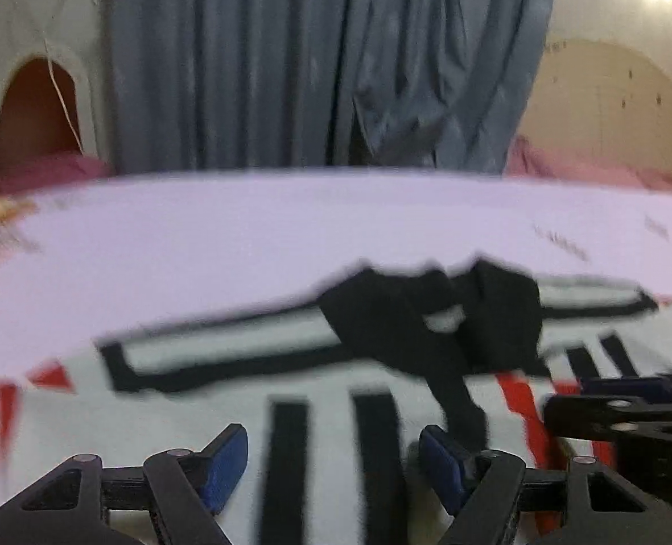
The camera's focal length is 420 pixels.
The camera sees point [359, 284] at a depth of 0.259 m.
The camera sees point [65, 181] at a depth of 1.126 m.
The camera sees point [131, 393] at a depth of 0.175 m.
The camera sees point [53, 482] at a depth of 0.072 m.
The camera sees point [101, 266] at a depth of 0.263 m.
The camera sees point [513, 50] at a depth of 1.246 m.
